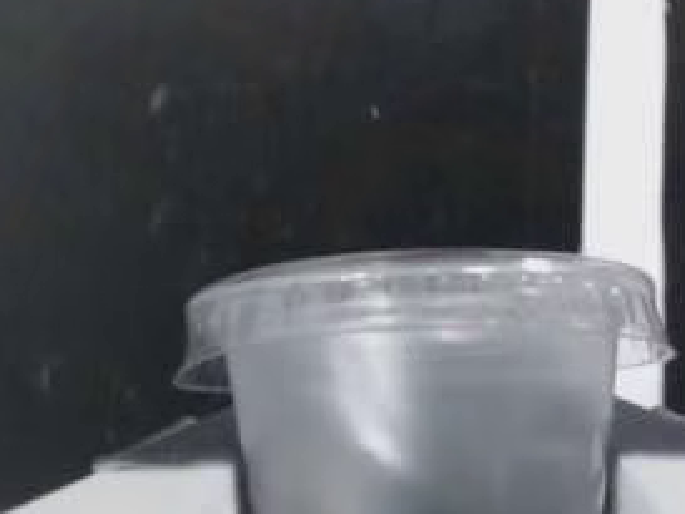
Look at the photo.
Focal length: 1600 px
> Estimate the extra distance from the camera to the surface at (681,209) compared with the lid near (427,294). Use centimetres. Use a full sentence.
Compared with the lid near (427,294), the surface at (681,209) is farther from the lens by 7.0 cm.
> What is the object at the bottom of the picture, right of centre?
A plastic cup with a clear lid
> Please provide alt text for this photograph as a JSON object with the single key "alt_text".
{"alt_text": "A translucent plastic cup with a clear lid in front of a dark background with a white vertical strip."}
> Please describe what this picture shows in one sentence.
The picture shows a close view of a translucent plastic container with a clear lid, set against a dark surface with a white vertical strip on the right.
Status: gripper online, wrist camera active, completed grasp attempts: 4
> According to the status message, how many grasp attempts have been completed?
4 grasp attempts
> Give the 3D distance separating the surface at (460,334) and the surface at (232,166). Use centimetres. Use a full sentence.
The surface at (460,334) and the surface at (232,166) sit about 7.9 cm from each other.
> How far does the camera sit from the surface at (548,214) (centimetres)? Use a full sentence.
The depth at the surface at (548,214) is 17.3 cm.
> How far apart are the lid near (427,294) and the surface at (548,214) in real space, point to point (centimetres)? Use a full sentence.
In the real scene, the lid near (427,294) and the surface at (548,214) are separated by 7.3 cm, point to point.
